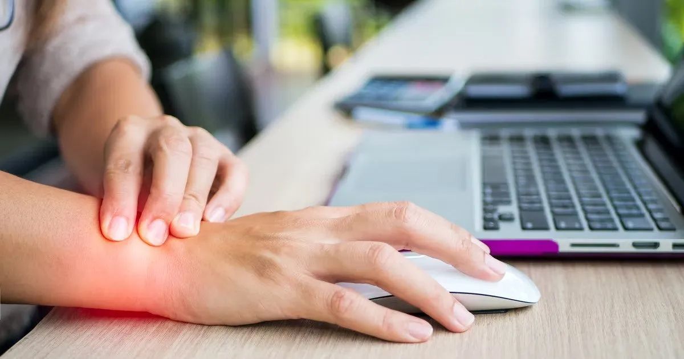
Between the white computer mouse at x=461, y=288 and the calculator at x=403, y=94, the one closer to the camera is the white computer mouse.
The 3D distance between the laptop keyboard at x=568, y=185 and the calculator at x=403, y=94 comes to 28.8 cm.
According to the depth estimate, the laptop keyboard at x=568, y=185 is 59.9 cm from the camera.
